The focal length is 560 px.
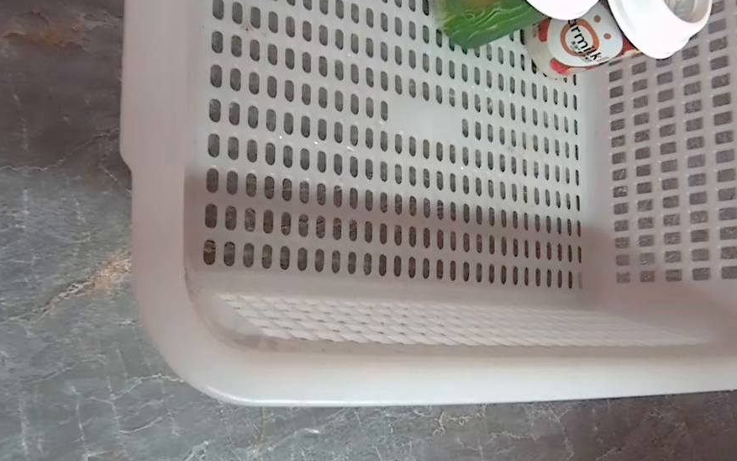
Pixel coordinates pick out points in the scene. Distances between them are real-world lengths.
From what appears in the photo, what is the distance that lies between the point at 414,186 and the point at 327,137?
0.06 metres

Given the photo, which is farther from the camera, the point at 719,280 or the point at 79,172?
the point at 719,280

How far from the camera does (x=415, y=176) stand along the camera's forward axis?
326 mm

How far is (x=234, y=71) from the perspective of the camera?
10.83 inches

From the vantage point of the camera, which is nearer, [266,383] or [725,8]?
[266,383]

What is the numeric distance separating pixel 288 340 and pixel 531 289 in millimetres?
218

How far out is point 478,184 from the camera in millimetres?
352

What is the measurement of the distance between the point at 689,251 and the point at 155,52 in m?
0.33

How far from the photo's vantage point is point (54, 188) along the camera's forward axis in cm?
22.7

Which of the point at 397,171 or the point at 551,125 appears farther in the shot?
the point at 551,125

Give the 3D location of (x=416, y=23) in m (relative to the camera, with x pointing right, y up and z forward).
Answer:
(0.025, 0.110, 0.339)

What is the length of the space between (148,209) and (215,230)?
0.11 meters

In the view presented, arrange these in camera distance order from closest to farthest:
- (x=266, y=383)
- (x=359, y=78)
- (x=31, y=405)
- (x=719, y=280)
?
(x=266, y=383) → (x=31, y=405) → (x=359, y=78) → (x=719, y=280)

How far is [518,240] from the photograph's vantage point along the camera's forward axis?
1.190 feet

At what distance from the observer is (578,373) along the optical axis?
0.23 meters

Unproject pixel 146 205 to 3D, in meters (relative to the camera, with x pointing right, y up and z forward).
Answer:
(-0.061, 0.006, 0.149)

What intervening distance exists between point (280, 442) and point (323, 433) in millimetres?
23

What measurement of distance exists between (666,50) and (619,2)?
39 mm

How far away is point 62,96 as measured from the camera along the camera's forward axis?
0.766 ft

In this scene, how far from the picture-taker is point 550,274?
375 mm

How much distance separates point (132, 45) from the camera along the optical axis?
0.15m

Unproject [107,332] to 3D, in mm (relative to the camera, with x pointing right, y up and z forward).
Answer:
(-114, -42, 231)

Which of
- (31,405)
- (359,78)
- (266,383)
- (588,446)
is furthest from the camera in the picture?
(588,446)
